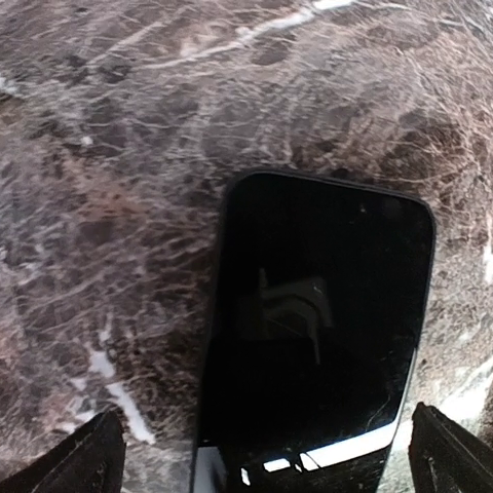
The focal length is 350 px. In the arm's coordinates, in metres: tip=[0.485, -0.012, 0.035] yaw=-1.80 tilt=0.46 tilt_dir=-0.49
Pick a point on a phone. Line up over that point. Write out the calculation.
Phone: pixel (321, 277)
Where the gripper would land: (260, 410)
Offset right in the picture: about 0.019 m
Offset up in the picture: about 0.045 m
Picture right, in the arm's axes = (cos(yaw), sin(yaw)) = (cos(-1.80), sin(-1.80)) = (-0.227, -0.974)
Picture up, in the arm's axes = (-sin(yaw), cos(yaw)) = (0.974, -0.227)
Move = offset right * picture right + offset up * picture up = 0.019 * (-0.227, -0.974) + 0.045 * (0.974, -0.227) = (0.040, -0.029) m
New position = tip + move = (0.485, -0.012) + (0.040, -0.029) = (0.525, -0.041) m
Distance to move = sqrt(0.040^2 + (-0.029)^2) = 0.049 m
Already lined up (within 0.02 m)? 0.049 >= 0.02, so no
